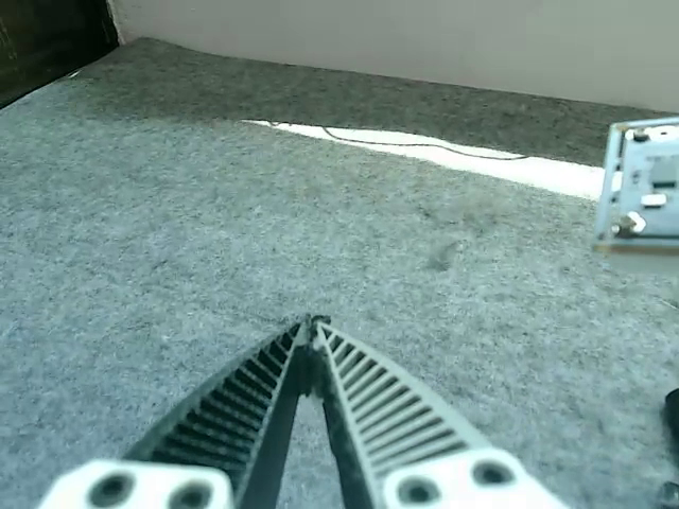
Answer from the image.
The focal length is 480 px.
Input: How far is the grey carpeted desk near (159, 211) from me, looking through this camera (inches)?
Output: 12.7 inches.
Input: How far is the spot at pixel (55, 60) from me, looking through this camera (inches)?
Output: 19.8 inches.
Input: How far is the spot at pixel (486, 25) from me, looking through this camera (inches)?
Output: 15.6 inches.
